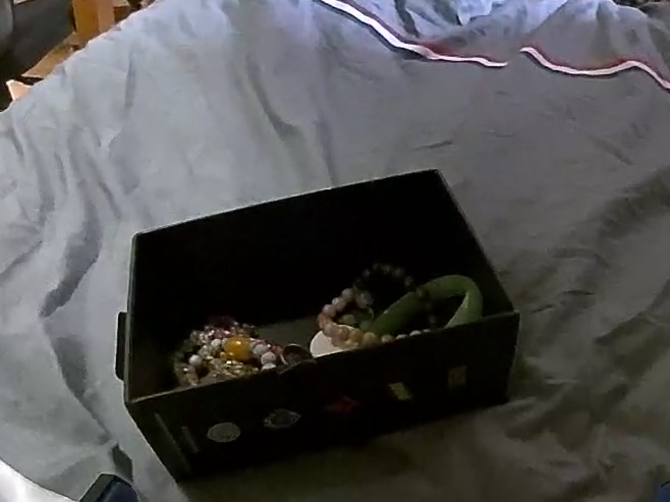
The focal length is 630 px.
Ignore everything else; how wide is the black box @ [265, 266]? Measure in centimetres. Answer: Roughly 17.7 cm.
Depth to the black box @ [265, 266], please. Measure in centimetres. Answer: Roughly 34.7 cm.
